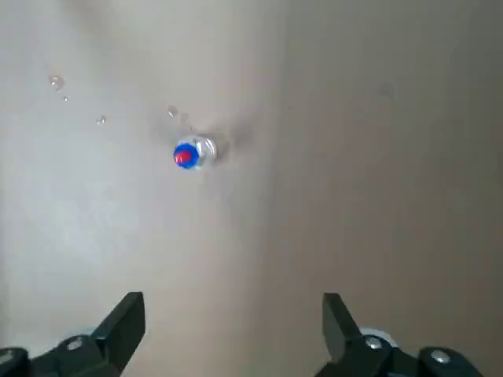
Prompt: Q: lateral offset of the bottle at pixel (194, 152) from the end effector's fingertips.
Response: left: 7.9 cm

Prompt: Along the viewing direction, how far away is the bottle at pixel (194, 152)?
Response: 45.3 cm

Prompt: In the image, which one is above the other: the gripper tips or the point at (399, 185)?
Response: the point at (399, 185)

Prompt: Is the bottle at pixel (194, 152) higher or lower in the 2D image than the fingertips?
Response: higher

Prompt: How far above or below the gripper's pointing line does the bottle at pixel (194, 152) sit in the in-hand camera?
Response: up: 7.5 cm

